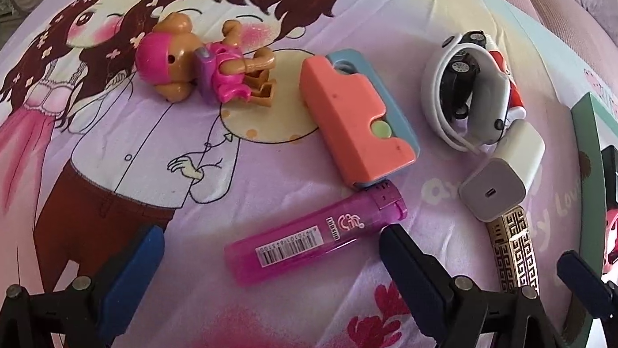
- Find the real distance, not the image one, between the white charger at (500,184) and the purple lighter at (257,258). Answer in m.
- 0.114 m
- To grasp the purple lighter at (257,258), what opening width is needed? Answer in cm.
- 1.8 cm
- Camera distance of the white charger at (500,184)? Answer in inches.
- 3.6 in
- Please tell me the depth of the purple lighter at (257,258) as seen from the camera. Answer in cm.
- 10.3 cm
